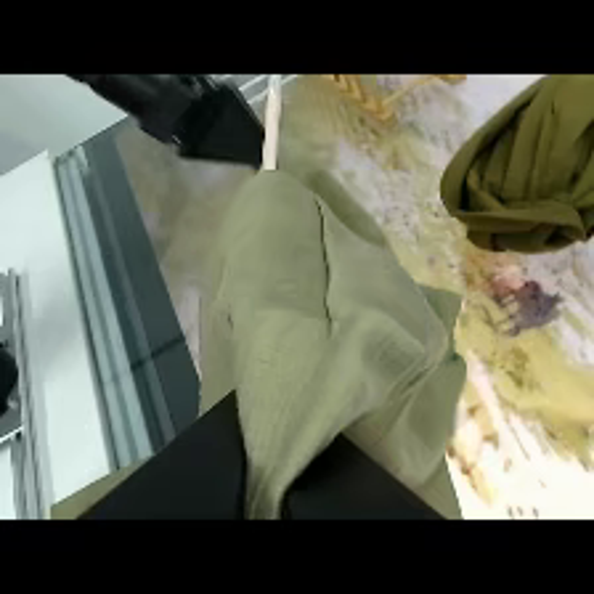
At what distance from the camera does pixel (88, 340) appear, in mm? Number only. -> 767
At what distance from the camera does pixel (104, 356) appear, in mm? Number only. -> 741
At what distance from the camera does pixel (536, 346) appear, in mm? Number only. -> 535
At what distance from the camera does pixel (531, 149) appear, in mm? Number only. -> 619
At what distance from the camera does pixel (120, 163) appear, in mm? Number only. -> 1023
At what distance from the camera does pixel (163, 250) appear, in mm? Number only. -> 828
